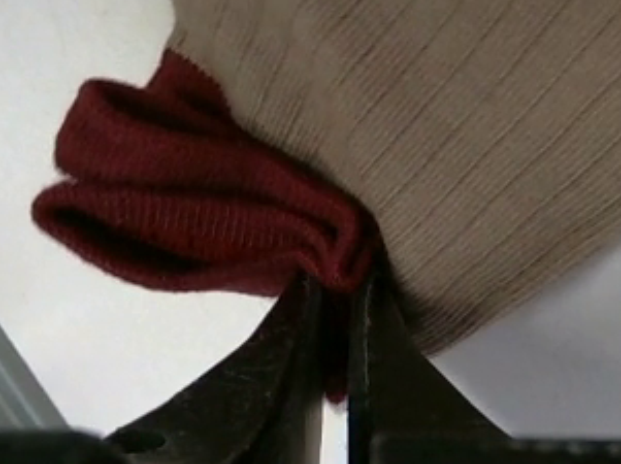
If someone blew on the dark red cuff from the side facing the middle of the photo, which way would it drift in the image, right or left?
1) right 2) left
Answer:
2)
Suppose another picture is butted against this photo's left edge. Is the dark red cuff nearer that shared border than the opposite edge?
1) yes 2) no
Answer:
1)
